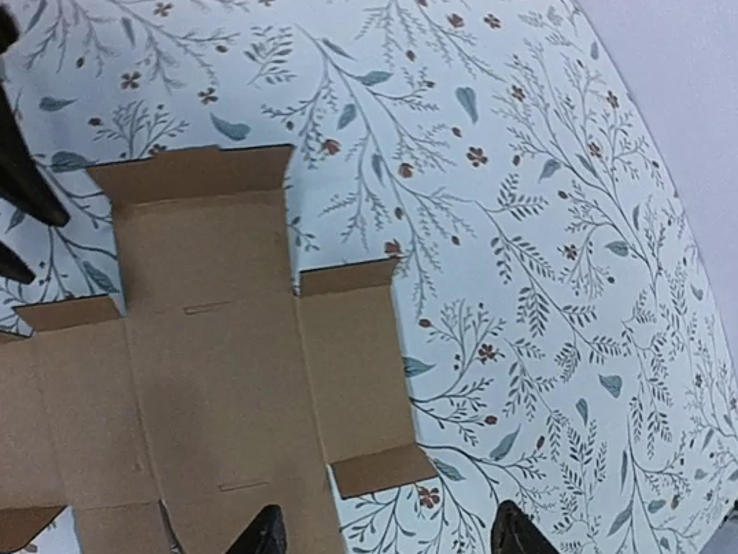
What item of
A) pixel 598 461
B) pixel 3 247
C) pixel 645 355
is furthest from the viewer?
pixel 645 355

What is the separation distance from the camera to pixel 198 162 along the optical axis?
0.234 metres

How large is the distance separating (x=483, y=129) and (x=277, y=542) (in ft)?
1.053

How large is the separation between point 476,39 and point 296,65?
159 millimetres

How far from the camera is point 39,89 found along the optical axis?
0.239 metres

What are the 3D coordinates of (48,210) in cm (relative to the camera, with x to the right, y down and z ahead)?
(-14.9, -3.1, 18.1)

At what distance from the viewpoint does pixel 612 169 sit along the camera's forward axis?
38.0cm

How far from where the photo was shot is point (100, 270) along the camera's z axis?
24.2cm

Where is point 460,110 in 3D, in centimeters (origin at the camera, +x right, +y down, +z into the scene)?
(6.8, -12.6, 33.3)

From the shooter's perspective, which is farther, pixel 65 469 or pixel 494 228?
pixel 494 228

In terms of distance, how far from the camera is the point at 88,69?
251mm

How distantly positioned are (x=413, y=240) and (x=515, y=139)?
0.127m

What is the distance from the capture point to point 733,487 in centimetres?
40.1

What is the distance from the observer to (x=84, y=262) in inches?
9.42

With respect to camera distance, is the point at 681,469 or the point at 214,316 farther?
the point at 681,469

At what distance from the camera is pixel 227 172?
0.248 m

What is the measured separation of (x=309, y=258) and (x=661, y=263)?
333mm

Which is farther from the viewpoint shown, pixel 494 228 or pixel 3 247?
pixel 494 228

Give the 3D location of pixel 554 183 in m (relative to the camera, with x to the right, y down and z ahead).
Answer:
(0.150, -0.077, 0.354)

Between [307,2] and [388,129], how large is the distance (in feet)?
0.393

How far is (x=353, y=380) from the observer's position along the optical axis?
0.278 metres

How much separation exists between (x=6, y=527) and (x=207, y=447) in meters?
0.135

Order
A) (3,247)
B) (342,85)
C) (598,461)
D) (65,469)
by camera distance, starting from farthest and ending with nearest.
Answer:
(598,461)
(342,85)
(65,469)
(3,247)
